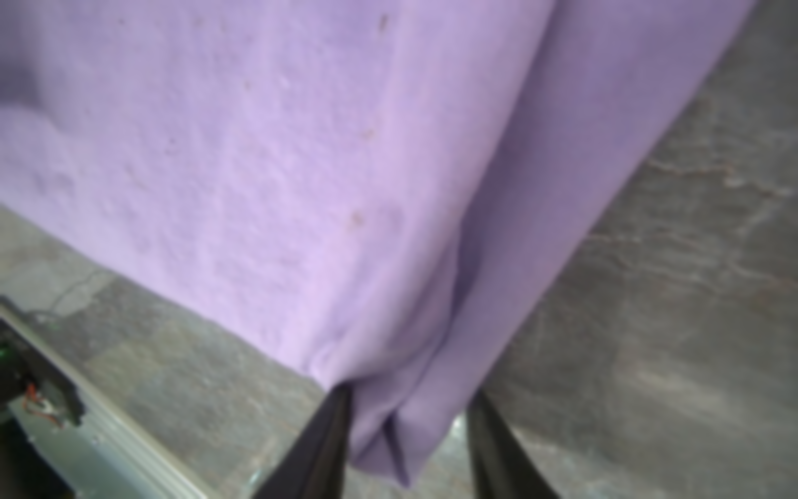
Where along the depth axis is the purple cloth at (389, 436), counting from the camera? Around 93 mm.
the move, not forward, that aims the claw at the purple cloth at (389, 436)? 6 mm left and 7 mm down.
